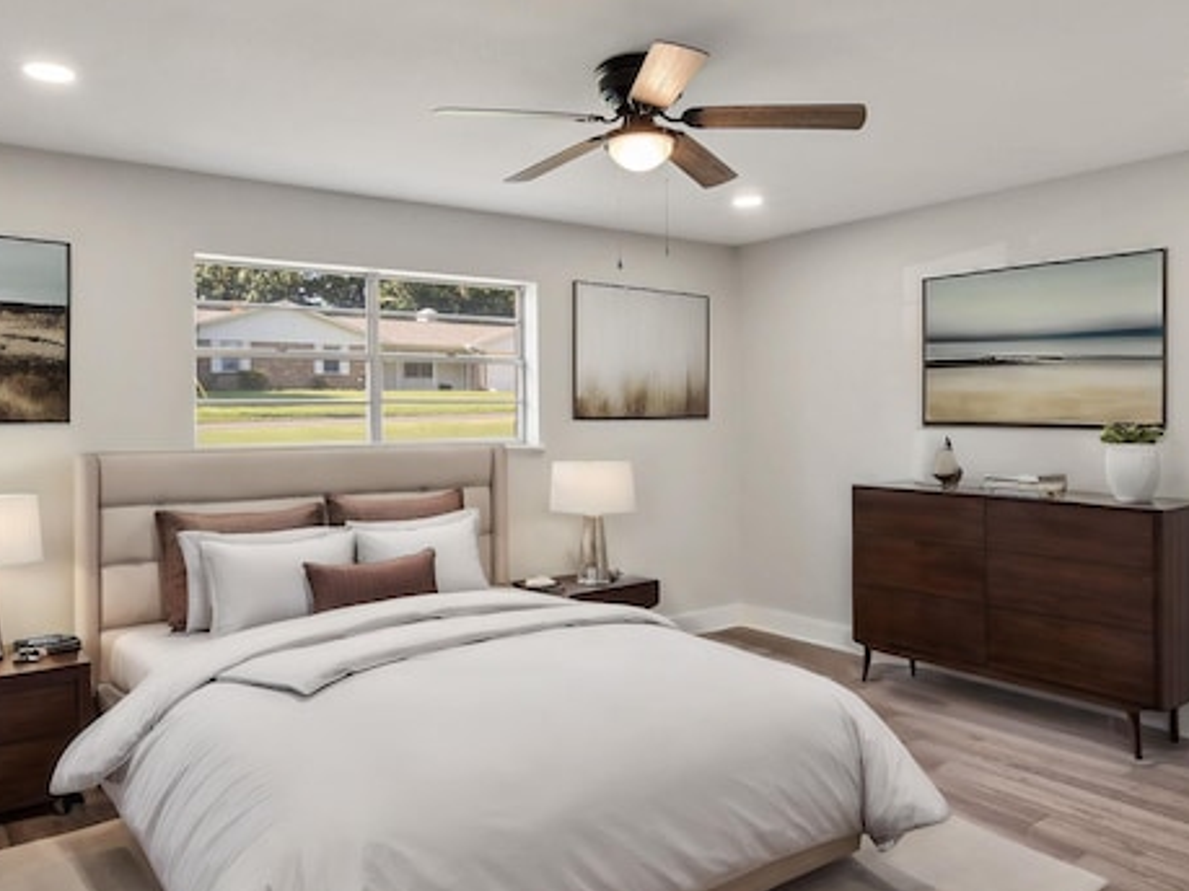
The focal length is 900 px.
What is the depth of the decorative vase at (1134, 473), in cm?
387.7
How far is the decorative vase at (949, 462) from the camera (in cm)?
466.8
